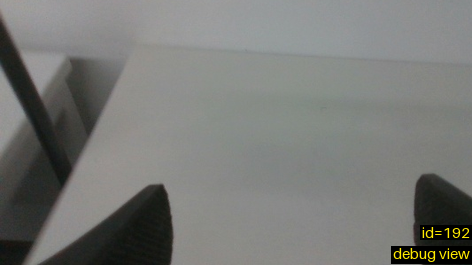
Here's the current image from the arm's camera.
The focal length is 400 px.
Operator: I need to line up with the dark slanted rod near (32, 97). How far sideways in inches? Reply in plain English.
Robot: 9.8 inches left to line up with the dark slanted rod near (32, 97).
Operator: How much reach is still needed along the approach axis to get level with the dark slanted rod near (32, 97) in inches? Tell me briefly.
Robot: Approximately 10.7 inches.
